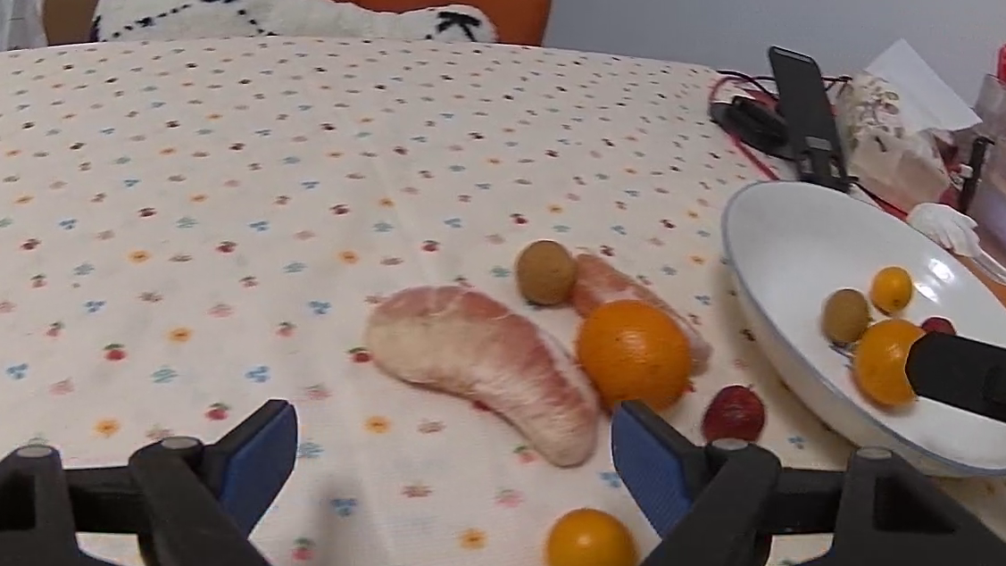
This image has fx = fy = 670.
Starting from the centre of the picture, which direction leads toward the white plate @ (x=793, y=239), right or left?
Answer: Right
Tap the peeled pink pomelo segment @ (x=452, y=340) on its left side, camera view. Does the peeled pink pomelo segment end up farther or closer, relative to the red fruit @ (x=734, y=412)?
Answer: Closer
A pointer held at the peeled pink pomelo segment should indicate the red fruit @ (x=734, y=412). Which way in the image does it aim horizontally, left or right?
Answer: Right
Which half of the frame is the better place to drop a tool that must not touch the part of the white plate @ (x=793, y=239), left or right?
Answer: Left
